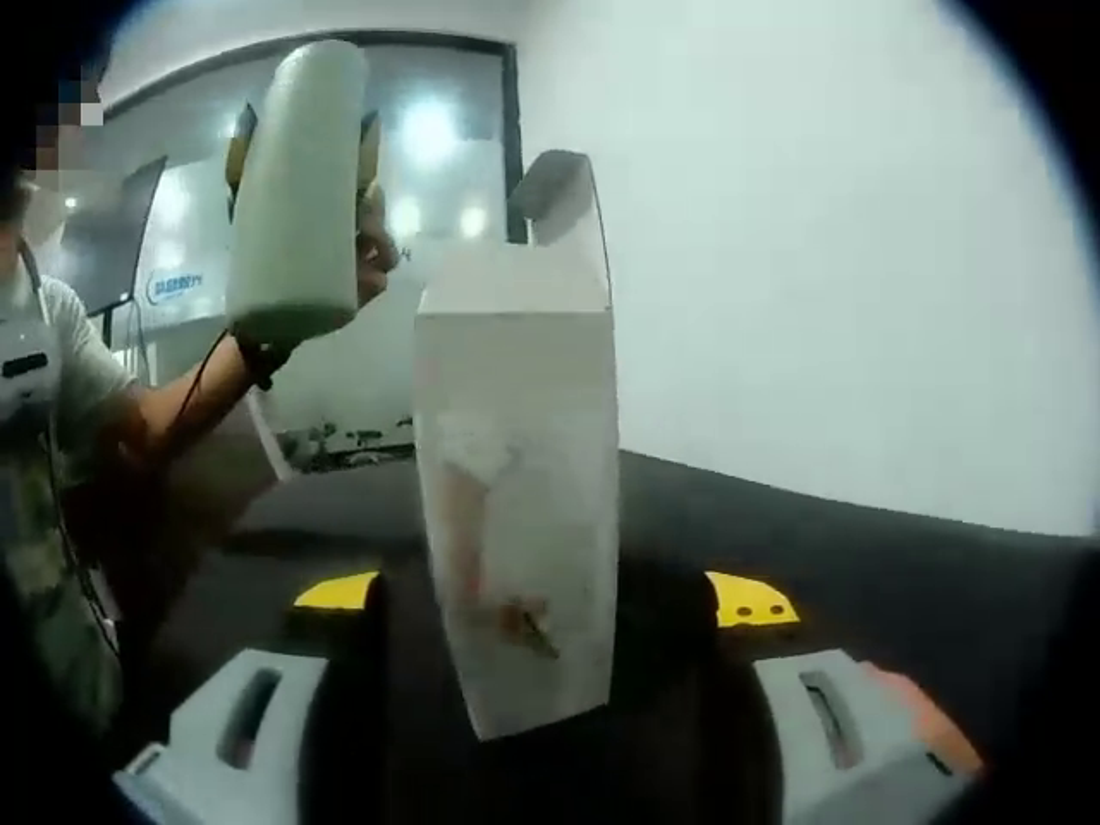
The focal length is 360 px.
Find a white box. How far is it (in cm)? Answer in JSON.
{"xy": [516, 490], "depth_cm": 11.1}
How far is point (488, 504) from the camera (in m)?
0.109
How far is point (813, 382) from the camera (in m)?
0.367
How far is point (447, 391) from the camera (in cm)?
10.2
